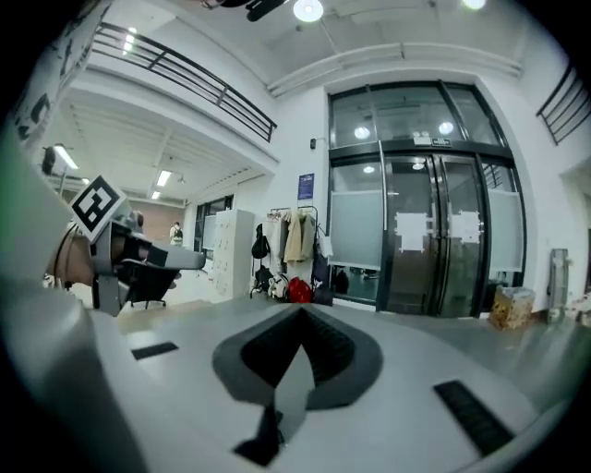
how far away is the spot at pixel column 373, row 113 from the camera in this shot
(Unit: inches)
83.8 inches.
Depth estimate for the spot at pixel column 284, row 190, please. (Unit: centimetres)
257.3 centimetres.
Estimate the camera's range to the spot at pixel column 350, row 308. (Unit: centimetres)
204.2 centimetres.
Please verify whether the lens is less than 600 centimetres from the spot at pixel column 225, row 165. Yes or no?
Yes.
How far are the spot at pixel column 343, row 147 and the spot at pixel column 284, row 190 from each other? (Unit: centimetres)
139.1 centimetres.
